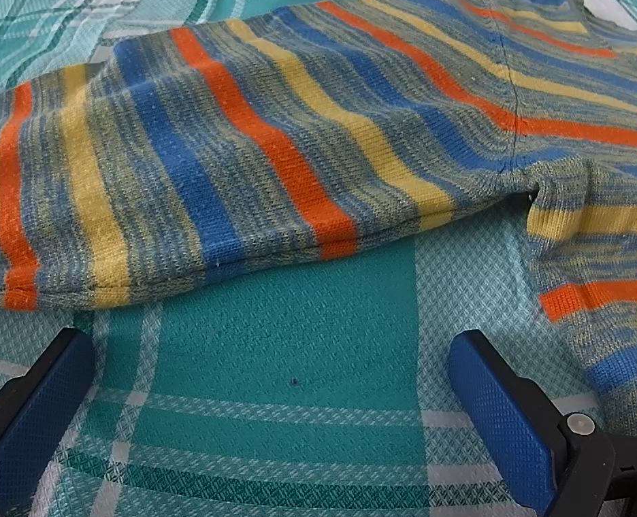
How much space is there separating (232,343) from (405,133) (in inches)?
3.26

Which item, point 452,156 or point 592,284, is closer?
point 592,284

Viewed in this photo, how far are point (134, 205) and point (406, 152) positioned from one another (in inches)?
3.25

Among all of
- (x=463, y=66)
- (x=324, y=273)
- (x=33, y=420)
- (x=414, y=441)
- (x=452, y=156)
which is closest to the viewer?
(x=33, y=420)

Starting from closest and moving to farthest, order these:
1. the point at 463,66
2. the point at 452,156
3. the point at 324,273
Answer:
the point at 324,273 < the point at 452,156 < the point at 463,66

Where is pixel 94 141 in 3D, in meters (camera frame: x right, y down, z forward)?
(-0.071, -0.036, 0.116)

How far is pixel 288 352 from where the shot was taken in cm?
9.5

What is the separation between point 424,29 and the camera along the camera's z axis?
0.168 metres

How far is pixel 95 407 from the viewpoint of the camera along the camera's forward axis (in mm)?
82

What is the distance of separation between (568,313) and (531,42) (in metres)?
0.149

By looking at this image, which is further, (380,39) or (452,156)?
(380,39)

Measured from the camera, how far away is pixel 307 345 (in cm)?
9.6

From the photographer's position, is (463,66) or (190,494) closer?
(190,494)

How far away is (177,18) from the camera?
0.171 meters

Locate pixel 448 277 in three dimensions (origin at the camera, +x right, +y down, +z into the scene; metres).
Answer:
(0.035, 0.006, 0.110)

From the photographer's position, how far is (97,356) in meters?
0.089

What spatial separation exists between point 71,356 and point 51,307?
22 millimetres

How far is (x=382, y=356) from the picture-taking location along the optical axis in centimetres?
9.6

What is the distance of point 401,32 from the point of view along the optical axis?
0.164 m

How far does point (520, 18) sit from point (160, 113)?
203 mm

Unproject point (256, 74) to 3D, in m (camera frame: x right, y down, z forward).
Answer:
(-0.021, -0.064, 0.136)

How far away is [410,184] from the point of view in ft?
0.390

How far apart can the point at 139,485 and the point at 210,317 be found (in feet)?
0.142
